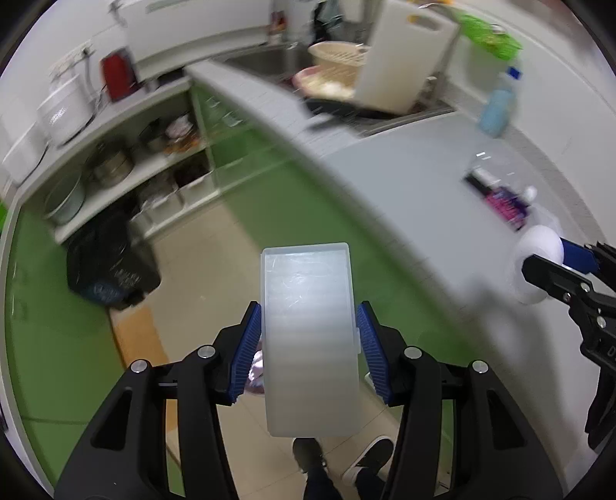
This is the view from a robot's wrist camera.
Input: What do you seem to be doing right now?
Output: Handling a pale rectangular object in a kitchen
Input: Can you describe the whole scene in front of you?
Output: I'm looking down into a kitchen with green cabinets, pale countertops and a beige floor. A black gripper with blue fingertips is around a pale rectangular object, and a second gripper at the right is by a round white object. There's a sink with a basket and a white board near the top, shelves of pots on the left, and someone's dark shoes at the bottom.
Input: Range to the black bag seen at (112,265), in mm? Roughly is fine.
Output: 731 mm
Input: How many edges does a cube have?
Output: Twelve edges
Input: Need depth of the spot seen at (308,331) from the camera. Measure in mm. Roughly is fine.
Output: 118 mm
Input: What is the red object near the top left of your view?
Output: It looks like a red electric kettle standing on the counter.
